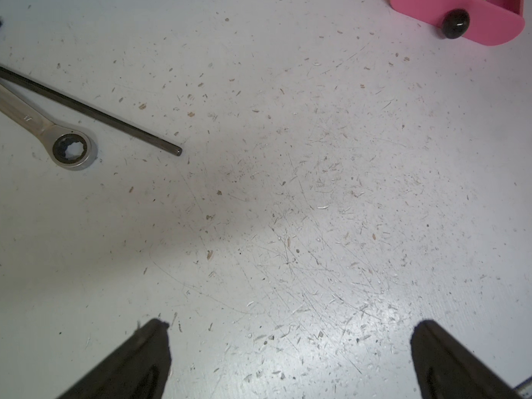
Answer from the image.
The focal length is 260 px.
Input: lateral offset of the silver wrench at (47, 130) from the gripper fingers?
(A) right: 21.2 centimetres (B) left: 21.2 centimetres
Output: (B)
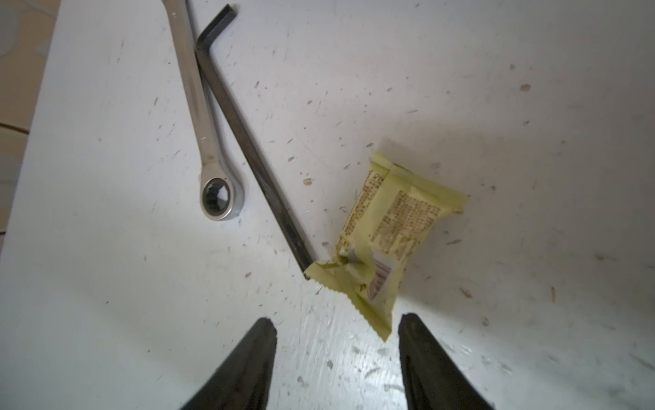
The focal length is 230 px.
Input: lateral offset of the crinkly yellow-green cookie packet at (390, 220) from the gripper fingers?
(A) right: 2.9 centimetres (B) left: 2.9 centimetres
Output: (A)
